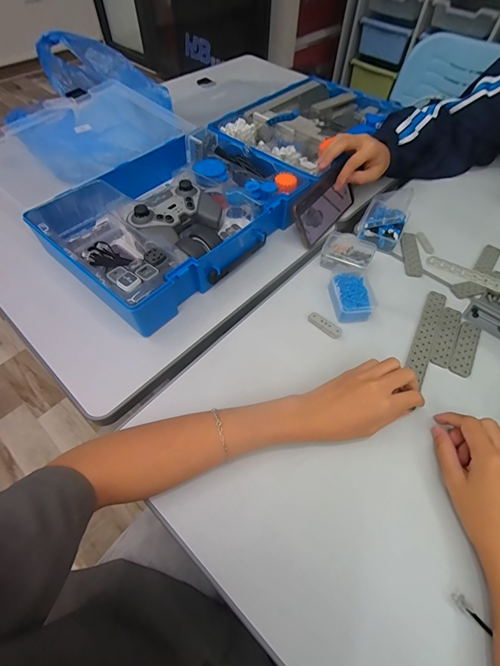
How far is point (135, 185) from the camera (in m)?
0.488
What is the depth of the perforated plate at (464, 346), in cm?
43.9
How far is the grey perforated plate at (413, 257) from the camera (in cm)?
53.6
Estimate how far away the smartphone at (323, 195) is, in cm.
54.7
